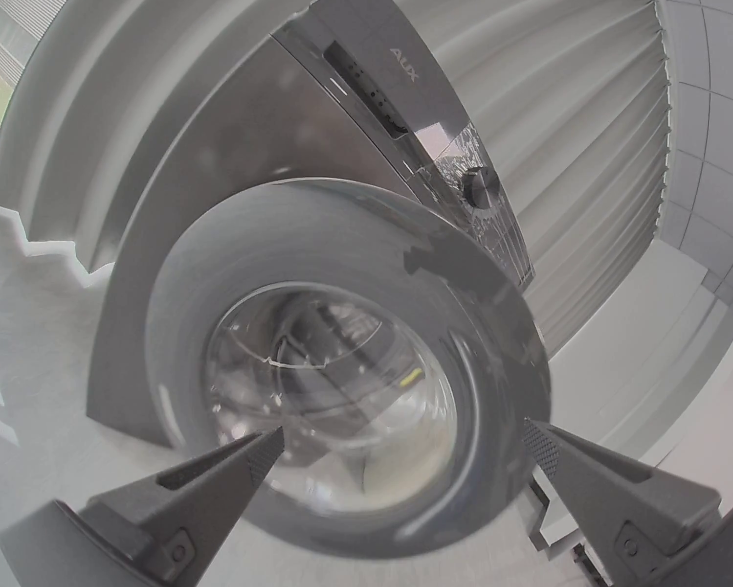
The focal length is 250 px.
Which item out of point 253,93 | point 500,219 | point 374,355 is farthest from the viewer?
point 374,355

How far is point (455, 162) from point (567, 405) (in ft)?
8.659

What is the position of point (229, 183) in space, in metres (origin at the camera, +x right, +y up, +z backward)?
(-0.144, 0.113, -0.238)

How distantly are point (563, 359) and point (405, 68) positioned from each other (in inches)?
106.83

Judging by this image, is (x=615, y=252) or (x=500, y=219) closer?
(x=500, y=219)

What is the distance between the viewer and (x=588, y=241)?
116.8cm

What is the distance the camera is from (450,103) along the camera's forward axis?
24.7cm

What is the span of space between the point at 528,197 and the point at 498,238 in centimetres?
69.6

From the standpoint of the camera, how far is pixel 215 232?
22.4cm

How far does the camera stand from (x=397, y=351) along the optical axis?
0.476 meters

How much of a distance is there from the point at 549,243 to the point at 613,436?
2.092 meters

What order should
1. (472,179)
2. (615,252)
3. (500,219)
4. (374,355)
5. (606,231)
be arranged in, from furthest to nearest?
(615,252) > (606,231) > (374,355) > (500,219) > (472,179)

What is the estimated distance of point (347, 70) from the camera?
0.668ft

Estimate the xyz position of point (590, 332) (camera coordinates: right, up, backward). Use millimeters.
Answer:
(2145, -369, -1873)

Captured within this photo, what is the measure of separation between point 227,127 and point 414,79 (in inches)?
7.72

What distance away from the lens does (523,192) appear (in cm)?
85.5

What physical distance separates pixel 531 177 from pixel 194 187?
3.580 ft

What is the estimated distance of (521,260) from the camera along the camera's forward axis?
1.418ft

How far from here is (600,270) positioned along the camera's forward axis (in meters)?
1.424

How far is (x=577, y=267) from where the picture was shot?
1279 millimetres

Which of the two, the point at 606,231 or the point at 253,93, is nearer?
the point at 253,93

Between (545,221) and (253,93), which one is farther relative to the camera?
(545,221)

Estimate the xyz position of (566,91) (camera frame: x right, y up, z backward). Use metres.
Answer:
(0.735, 0.792, -0.631)
